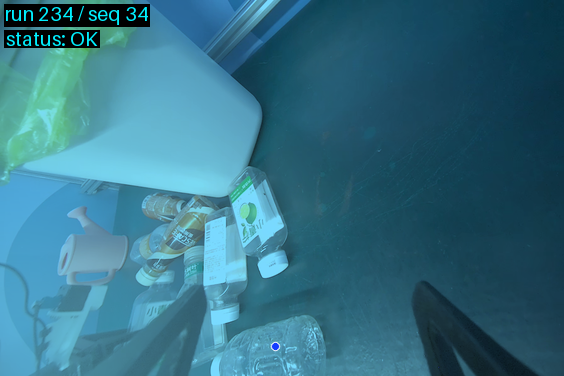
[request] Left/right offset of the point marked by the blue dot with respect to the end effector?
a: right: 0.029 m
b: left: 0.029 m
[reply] b
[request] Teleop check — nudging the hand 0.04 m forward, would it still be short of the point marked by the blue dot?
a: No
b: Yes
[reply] b
